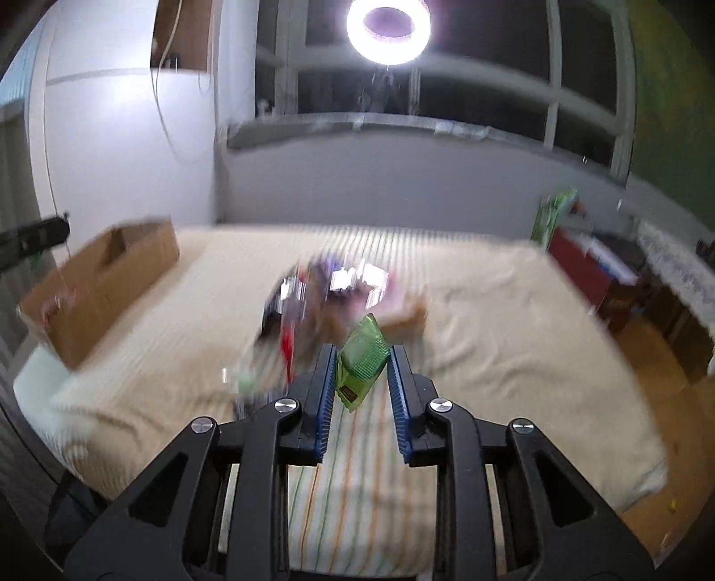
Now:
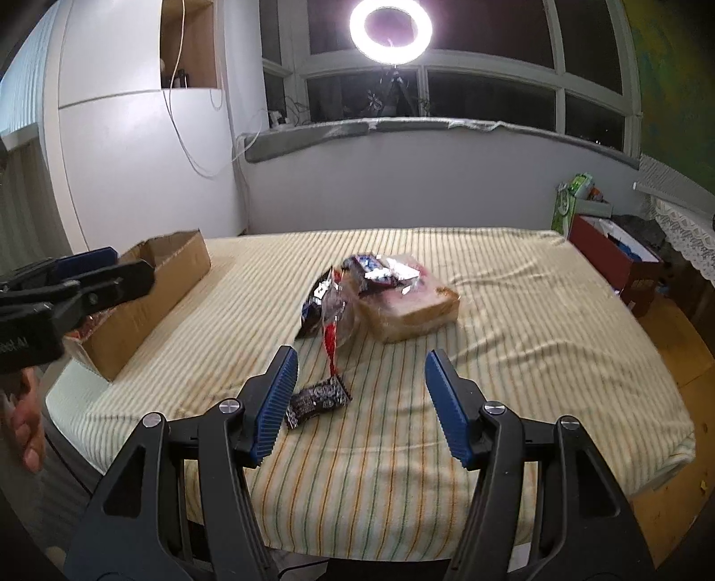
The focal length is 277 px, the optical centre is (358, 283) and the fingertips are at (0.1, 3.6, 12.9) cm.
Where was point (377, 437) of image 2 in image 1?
[332, 451]
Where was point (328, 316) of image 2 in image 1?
[288, 318]
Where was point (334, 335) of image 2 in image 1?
[292, 339]
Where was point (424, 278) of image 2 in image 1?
[393, 284]
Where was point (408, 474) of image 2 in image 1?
[361, 490]
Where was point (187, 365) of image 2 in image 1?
[149, 359]
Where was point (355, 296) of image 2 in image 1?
[320, 297]
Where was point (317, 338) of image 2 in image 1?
[278, 339]
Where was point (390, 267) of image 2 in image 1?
[359, 269]
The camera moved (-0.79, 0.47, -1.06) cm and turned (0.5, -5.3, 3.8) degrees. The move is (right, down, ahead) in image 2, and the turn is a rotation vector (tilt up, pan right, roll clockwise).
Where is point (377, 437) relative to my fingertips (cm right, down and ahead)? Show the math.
Same point in image 1: (332, 451)
Lens distortion: too large to triangulate
Depth ≈ 15.8 cm
Right of the camera ≈ 1.3 cm
Down from the camera ≈ 10.0 cm
Offset = (right, down, depth) - fingertips = (1.3, 10.0, 15.8) - (0.1, 3.6, 12.9) = (1.2, 6.4, 2.9) cm
Between the fingers? no
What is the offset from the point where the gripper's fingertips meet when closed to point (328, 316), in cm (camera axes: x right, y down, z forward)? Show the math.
Same point in image 1: (288, 318)
Lens distortion: too large to triangulate
Depth ≈ 20.7 cm
Right of the camera = (x - centre x) × depth / focal length = (328 - 358) × 20.7 / 277 = -2.2 cm
Down from the camera = (y - centre y) × depth / focal length = (316 - 283) × 20.7 / 277 = 2.5 cm
Offset = (right, down, depth) - fingertips = (-2.2, 2.5, 20.7) - (0.1, 3.6, 12.9) = (-2.3, -1.1, 7.8) cm
Between the fingers? no
